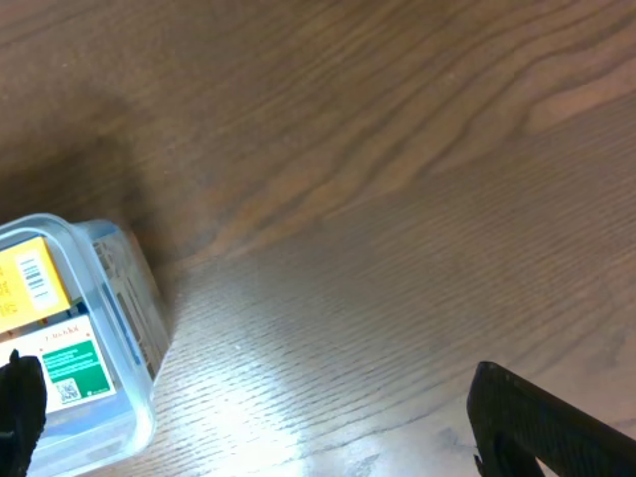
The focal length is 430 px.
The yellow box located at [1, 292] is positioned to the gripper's left.
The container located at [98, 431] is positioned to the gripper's left.
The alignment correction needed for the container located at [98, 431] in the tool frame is 95 millimeters to the left and 142 millimeters down.
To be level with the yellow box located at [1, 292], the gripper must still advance 114 millimeters.
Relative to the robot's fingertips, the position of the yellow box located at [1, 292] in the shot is higher.
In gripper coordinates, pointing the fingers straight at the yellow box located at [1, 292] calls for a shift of 131 millimeters to the left and 45 millimeters down.
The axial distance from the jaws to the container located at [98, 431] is 113 millimeters.
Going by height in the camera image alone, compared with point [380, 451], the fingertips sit higher.
